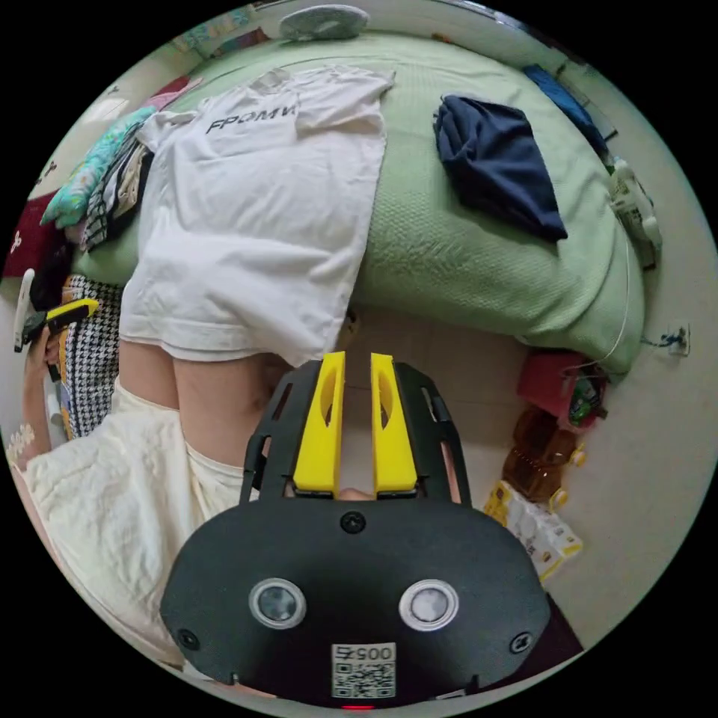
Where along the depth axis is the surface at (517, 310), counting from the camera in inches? about 11.2 inches
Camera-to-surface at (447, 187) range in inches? about 8.8 inches
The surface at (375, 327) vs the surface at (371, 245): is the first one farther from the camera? yes
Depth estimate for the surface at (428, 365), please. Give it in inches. about 30.2 inches
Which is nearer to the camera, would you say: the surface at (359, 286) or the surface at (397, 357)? the surface at (359, 286)
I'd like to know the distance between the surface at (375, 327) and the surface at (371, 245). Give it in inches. about 19.7 inches
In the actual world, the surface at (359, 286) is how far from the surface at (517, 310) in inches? about 10.4 inches
